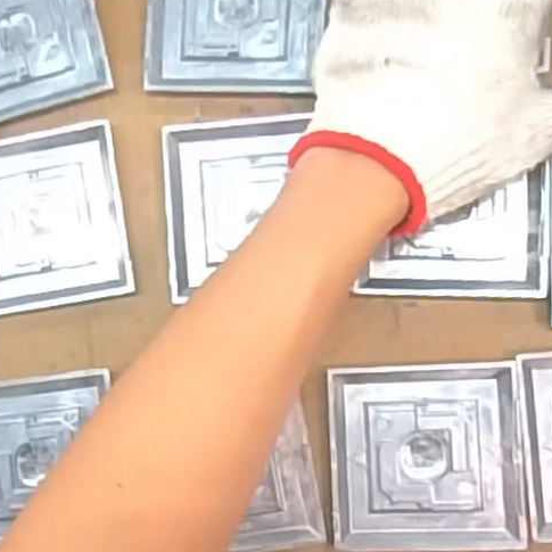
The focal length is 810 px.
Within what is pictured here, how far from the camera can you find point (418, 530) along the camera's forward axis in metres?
0.396

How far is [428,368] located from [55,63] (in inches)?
9.82

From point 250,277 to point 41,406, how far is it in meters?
0.160

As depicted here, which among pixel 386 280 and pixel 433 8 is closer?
pixel 433 8

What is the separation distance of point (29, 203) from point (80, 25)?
0.097 metres

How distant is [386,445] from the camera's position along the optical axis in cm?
40.0

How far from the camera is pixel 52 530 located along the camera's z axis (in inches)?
9.79

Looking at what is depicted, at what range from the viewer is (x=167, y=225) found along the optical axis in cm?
41.3

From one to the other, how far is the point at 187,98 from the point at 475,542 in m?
0.265

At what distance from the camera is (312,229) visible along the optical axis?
0.326 meters

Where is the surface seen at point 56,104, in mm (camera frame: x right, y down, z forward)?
(-116, -90, 423)

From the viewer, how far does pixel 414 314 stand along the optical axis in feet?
1.346

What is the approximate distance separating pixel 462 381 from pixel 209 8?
22.8 cm

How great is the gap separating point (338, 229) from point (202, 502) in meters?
0.125

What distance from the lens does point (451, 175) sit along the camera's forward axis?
0.361m

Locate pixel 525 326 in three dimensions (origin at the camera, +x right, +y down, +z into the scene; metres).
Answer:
(0.120, 0.025, 0.406)

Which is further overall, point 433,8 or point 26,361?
point 26,361

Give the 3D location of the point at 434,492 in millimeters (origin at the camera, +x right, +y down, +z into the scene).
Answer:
(77, 106, 397)

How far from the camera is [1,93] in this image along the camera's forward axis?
42.5 cm

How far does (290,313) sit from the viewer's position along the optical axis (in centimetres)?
30.9
